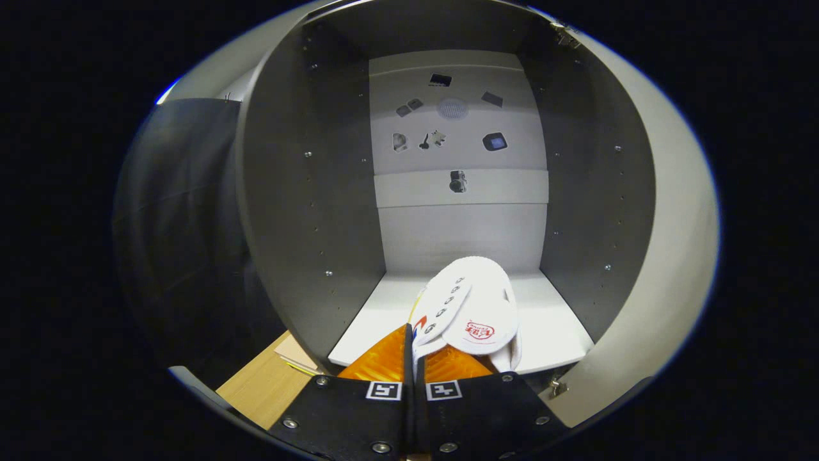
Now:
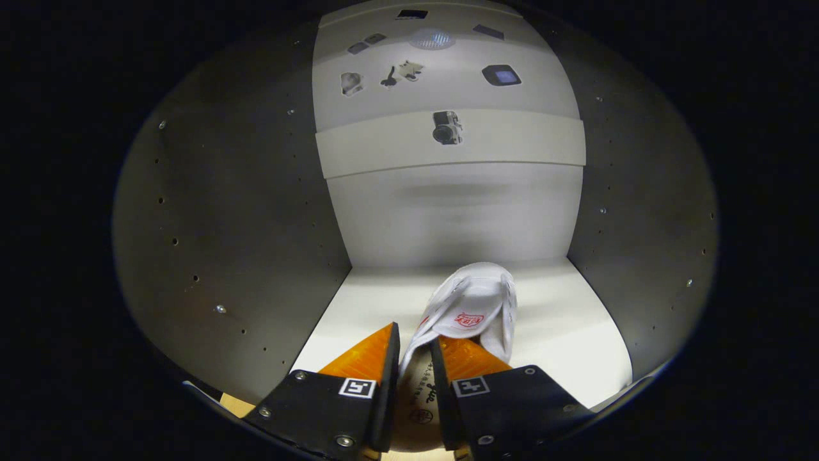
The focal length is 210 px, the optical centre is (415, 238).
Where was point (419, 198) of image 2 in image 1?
[437, 225]
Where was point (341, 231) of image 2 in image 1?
[382, 244]
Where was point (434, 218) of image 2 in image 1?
[446, 239]
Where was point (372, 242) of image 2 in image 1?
[402, 253]
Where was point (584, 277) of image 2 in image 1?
[550, 281]
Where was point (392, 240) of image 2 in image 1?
[417, 252]
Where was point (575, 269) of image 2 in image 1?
[544, 276]
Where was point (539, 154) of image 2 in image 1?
[515, 198]
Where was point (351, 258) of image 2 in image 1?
[387, 264]
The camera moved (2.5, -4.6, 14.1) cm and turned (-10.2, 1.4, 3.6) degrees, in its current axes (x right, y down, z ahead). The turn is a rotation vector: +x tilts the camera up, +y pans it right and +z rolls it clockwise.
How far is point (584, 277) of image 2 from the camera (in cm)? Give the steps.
In image 1: (550, 281)
Lens distortion: too large to triangulate
Depth: about 22.0 cm
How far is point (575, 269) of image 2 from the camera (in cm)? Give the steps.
In image 1: (544, 276)
Lens distortion: too large to triangulate
Depth: about 24.1 cm
